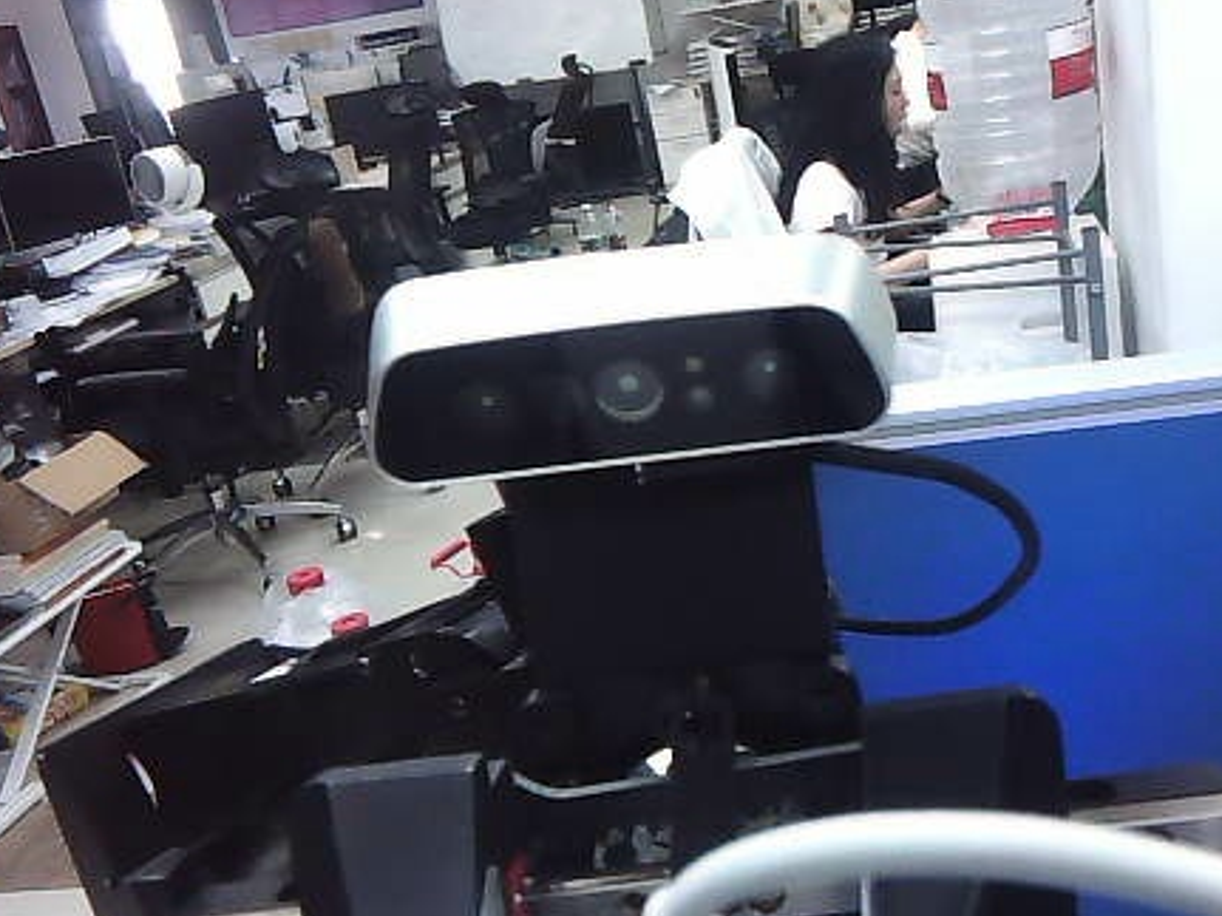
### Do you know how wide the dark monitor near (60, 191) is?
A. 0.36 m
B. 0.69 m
A

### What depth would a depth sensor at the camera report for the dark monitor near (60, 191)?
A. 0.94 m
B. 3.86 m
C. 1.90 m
B

